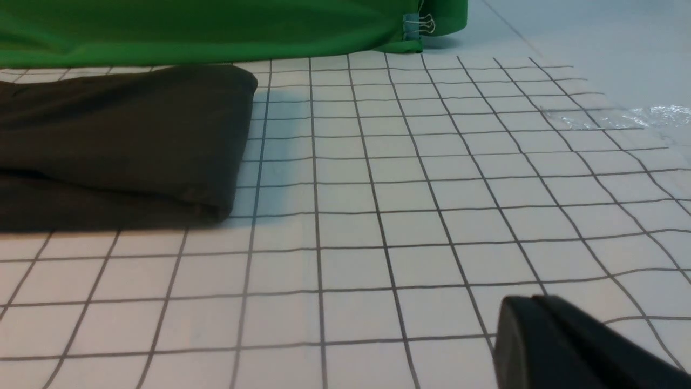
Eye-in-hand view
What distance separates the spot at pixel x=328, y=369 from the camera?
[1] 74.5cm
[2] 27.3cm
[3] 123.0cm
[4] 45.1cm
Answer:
[2]
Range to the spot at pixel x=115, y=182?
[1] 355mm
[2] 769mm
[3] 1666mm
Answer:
[1]
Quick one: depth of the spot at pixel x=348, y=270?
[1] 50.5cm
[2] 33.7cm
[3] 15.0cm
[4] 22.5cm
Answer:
[2]
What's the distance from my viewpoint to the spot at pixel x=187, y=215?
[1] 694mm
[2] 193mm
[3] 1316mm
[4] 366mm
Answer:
[4]
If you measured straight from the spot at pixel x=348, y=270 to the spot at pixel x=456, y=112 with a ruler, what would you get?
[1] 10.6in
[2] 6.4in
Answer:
[1]
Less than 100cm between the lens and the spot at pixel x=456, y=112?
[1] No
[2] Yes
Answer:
[2]
